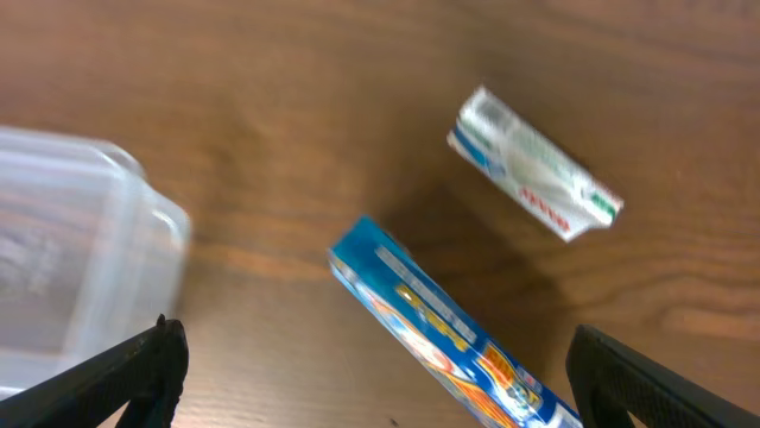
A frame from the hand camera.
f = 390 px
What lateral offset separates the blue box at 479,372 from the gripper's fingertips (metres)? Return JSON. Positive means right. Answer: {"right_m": 0.045}
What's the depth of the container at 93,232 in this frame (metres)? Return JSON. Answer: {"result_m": 0.277}
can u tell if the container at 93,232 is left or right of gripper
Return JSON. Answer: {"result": "left"}
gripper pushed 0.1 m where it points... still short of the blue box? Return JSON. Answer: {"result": false}
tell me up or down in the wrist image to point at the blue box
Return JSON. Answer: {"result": "down"}
